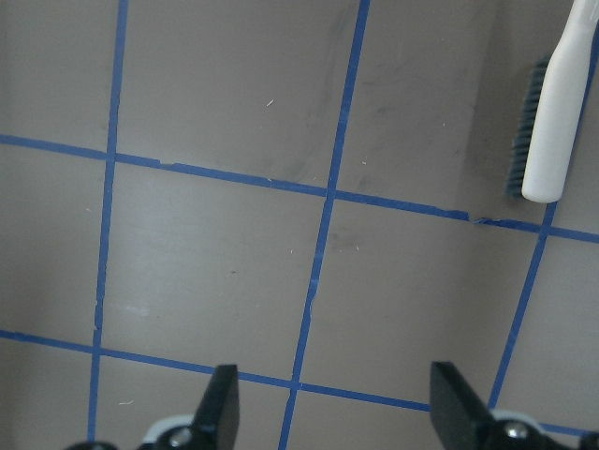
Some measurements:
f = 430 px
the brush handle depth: 38.2cm
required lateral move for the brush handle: right
